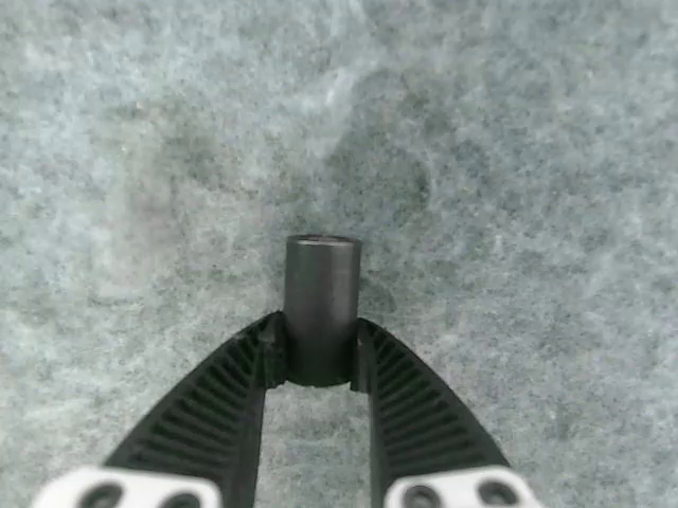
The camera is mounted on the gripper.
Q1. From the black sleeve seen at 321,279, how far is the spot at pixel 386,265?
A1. ~2.4 centimetres

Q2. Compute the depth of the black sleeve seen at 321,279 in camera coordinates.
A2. ~11.4 centimetres

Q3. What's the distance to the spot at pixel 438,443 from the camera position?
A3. ~8.5 centimetres

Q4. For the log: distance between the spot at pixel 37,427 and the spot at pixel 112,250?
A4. ~6.1 centimetres

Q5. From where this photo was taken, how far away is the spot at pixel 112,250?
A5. ~13.2 centimetres

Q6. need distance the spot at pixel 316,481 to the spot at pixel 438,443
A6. ~7.3 centimetres

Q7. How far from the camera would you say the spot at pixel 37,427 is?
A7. ~14.3 centimetres

